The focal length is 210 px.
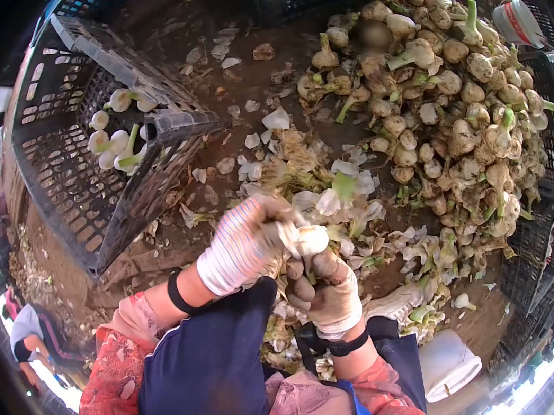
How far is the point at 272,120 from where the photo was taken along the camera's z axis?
0.393 meters

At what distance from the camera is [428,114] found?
1.018 feet

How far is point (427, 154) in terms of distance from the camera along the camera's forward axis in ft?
1.122

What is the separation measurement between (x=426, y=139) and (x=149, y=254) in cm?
77.2

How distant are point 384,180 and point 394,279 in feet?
0.967

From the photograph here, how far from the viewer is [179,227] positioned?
0.524 m

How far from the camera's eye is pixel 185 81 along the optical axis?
38.2 centimetres

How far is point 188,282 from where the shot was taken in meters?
0.245

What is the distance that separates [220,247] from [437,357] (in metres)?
0.882

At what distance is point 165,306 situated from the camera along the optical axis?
0.247 m

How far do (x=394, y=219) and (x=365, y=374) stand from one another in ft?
1.163

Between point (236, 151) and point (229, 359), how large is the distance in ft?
1.269

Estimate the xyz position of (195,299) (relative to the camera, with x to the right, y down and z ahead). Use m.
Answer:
(-0.109, 0.119, 0.246)

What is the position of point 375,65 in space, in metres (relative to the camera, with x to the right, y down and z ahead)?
(0.158, -0.242, 0.271)

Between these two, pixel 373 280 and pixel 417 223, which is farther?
pixel 373 280

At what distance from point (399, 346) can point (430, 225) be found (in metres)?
0.325

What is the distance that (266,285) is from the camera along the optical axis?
351 millimetres

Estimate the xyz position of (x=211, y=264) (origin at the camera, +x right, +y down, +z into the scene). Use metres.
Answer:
(-0.081, 0.068, 0.245)

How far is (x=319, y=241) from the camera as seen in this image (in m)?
0.248
